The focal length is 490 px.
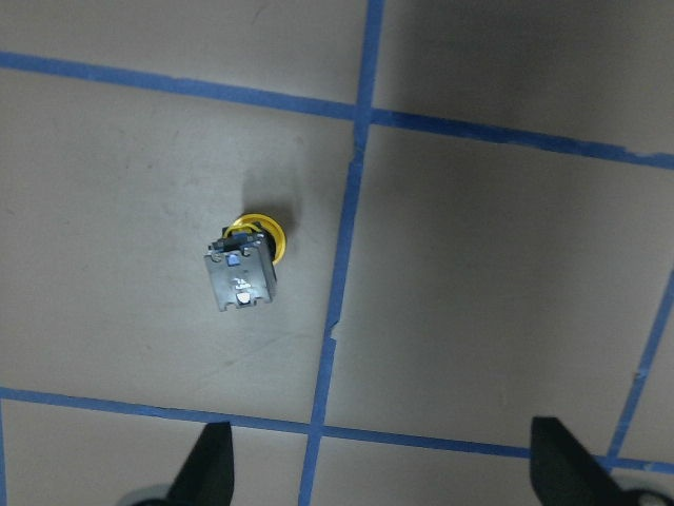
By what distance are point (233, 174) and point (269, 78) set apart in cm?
6.5

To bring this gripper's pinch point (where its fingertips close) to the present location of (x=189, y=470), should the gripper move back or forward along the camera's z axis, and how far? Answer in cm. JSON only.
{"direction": "back", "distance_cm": 4.3}

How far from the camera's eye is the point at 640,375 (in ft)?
1.236

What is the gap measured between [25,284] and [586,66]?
1.313ft

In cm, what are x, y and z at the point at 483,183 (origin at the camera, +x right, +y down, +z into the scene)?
(9.7, -4.8, 32.8)

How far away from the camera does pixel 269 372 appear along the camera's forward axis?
36.5 cm

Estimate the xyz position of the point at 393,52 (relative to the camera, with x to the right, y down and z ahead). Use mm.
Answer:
(33, -126, 302)

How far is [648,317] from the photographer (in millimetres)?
362

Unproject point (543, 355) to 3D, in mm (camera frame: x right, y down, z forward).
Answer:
(154, 76, 369)

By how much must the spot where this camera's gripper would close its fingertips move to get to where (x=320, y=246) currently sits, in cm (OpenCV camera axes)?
(-2.6, -6.4, 17.7)

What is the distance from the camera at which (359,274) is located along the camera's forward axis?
345 millimetres

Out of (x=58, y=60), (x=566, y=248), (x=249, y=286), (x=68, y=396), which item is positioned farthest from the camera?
(x=68, y=396)

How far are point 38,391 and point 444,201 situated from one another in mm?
329

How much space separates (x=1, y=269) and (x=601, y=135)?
1.361ft

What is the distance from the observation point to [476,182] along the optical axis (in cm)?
32.8

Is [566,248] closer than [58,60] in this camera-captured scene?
No

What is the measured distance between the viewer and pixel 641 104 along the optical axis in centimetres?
31.6

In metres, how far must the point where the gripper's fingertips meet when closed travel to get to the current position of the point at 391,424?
0.236

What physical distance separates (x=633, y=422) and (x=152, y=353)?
37.9cm

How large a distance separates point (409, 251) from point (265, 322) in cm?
11.5

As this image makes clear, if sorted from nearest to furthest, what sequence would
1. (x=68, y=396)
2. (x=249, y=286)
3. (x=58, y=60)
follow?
(x=249, y=286) < (x=58, y=60) < (x=68, y=396)

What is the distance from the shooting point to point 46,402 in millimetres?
367

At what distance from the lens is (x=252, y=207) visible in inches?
12.90

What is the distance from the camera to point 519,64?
0.306 metres

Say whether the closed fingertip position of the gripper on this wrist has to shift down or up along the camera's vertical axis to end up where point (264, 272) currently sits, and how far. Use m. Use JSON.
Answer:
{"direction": "up", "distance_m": 0.048}

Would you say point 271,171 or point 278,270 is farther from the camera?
point 278,270

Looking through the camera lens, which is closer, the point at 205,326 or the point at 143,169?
the point at 143,169
